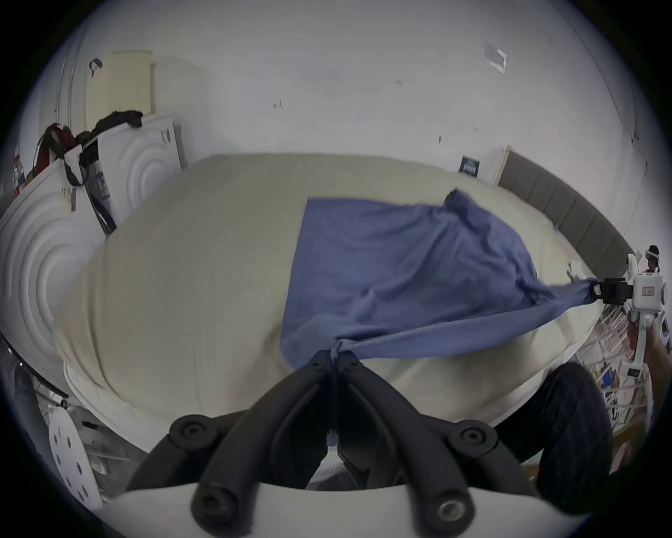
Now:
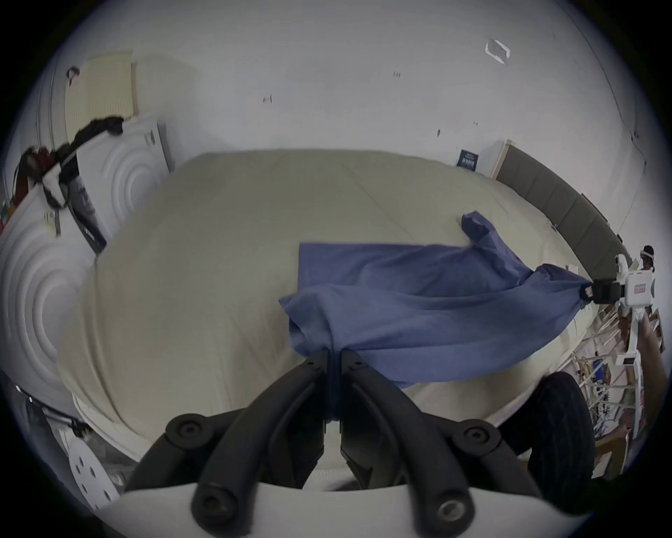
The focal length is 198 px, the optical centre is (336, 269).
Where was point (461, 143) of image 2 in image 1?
[462, 150]
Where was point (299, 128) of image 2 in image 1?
[306, 133]
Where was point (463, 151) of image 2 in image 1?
[464, 158]
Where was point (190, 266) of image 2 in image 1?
[196, 238]
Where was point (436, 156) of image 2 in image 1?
[438, 162]
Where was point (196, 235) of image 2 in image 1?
[204, 214]
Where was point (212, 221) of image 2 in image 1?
[221, 204]
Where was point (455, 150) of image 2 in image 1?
[457, 157]
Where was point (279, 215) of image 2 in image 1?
[284, 200]
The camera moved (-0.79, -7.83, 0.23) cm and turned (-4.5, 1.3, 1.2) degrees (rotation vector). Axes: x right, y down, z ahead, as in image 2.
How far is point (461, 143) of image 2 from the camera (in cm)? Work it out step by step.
Same point in image 1: (462, 150)
Lens distortion: too large to triangulate
Depth ≈ 96.8 cm
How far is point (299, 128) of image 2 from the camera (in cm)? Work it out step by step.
Same point in image 1: (306, 133)
Lens distortion: too large to triangulate
Depth ≈ 86.0 cm
